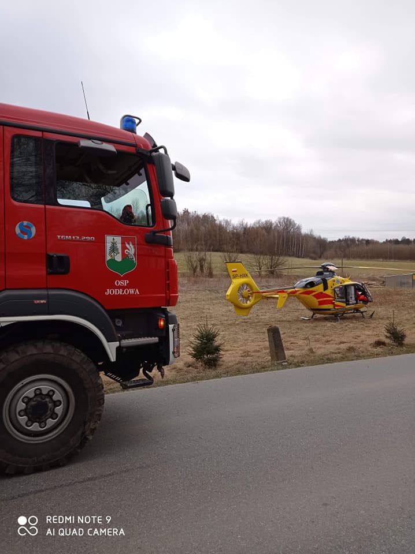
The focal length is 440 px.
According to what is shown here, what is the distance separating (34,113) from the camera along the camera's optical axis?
378 cm

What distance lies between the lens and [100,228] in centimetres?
394

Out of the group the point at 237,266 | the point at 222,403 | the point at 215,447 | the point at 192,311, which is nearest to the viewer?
the point at 215,447

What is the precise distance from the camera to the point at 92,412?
387cm

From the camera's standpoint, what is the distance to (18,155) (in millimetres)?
3660

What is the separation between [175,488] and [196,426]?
1.37 m

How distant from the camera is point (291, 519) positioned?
295cm

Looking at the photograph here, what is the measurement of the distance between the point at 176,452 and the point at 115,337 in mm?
1213

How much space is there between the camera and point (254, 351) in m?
10.3

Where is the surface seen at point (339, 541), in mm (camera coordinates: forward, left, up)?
(2713, -821, -1643)

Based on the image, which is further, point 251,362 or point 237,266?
point 237,266

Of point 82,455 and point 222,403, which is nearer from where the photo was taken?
point 82,455

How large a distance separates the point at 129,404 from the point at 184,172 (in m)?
3.02

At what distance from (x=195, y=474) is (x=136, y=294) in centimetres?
170

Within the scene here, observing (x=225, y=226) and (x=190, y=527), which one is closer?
(x=190, y=527)

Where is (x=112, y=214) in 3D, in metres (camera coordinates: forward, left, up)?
(4.10, 0.89, 0.59)

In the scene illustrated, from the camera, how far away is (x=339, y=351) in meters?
9.52

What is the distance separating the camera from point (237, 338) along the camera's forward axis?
13.0m

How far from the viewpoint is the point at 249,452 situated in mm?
4016

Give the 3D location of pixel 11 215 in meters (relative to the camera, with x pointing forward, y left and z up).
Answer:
(3.54, 1.59, 0.50)

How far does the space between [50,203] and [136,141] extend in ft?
3.63

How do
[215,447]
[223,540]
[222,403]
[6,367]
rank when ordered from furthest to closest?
[222,403] > [215,447] > [6,367] > [223,540]

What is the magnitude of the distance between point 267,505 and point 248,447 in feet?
3.32
